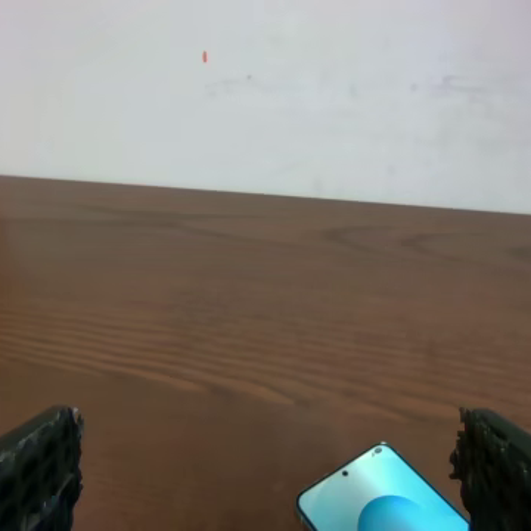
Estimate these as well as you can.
**In 3D, how far are the fingertips from the phone located at (373,496)? Reply in plain English.**
Straight-line range from the fingertips to the phone located at (373,496): 19.0 centimetres.

